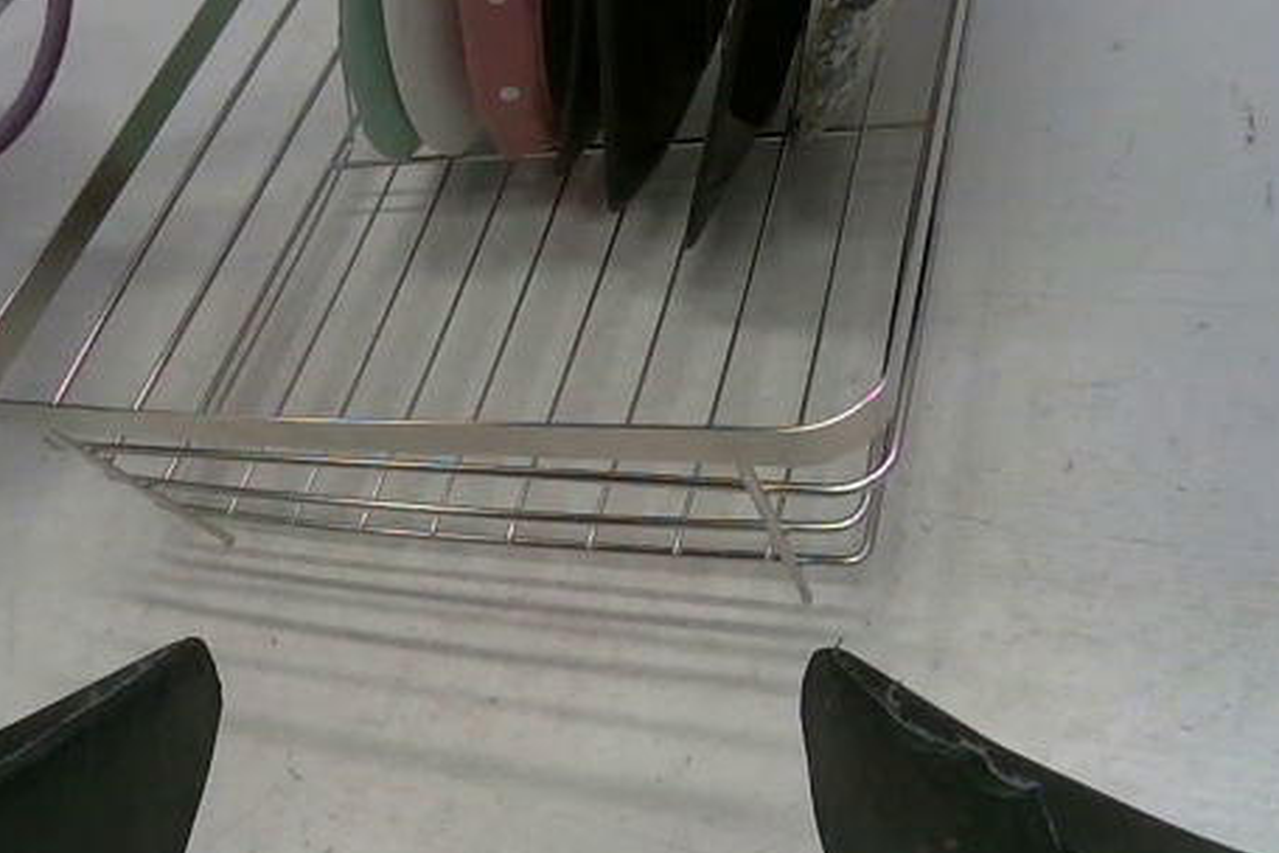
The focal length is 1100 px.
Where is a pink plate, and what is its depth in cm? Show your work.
Location: (486, 23)
Edge pixels: (462, 11), (540, 7)
Size in pixels = sqrt((540 - 462)^2 + (11 - 7)^2) = 78 px
Physical size ≈ 2.7 cm
Distance = focal length * physical size / size in pixels = 1100 * 2.7 / 78 = 38.1 cm
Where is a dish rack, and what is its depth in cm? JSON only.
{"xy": [281, 326], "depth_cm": 50.8}
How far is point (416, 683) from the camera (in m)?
0.382
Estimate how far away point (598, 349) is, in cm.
43.4
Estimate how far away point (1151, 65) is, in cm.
42.1
